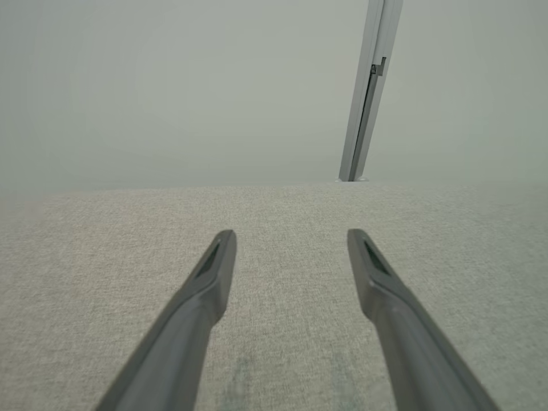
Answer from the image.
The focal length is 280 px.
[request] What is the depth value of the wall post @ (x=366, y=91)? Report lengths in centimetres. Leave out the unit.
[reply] 59.0
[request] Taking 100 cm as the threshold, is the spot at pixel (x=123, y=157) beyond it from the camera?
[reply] no
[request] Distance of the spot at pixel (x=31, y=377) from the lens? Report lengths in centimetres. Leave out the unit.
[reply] 13.2
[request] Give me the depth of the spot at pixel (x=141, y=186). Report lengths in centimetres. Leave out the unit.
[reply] 59.6
